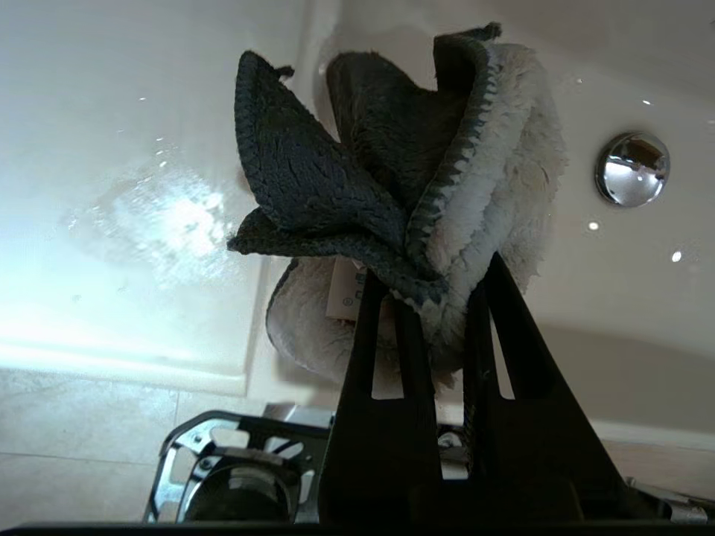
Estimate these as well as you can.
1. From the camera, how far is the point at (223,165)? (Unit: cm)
About 35.6 cm
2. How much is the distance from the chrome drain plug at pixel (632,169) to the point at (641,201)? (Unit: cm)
About 3.1 cm
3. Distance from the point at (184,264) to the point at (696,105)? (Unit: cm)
About 45.9 cm
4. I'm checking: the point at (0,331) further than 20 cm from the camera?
Yes
